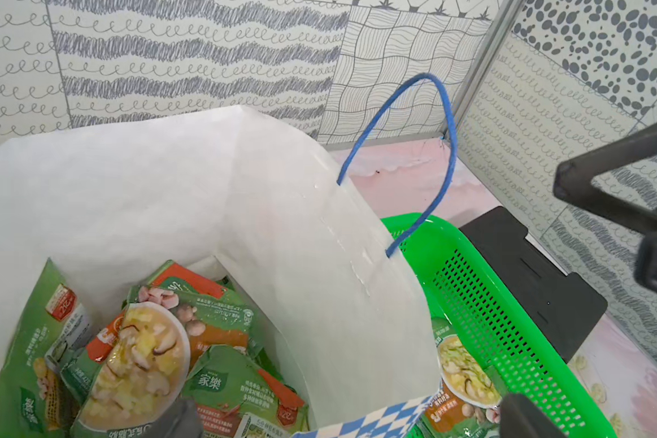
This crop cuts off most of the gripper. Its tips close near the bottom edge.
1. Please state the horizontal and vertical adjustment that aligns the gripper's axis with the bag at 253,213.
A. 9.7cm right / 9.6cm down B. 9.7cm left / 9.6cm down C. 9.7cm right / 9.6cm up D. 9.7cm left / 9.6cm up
B.
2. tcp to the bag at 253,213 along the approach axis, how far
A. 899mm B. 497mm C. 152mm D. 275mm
D.
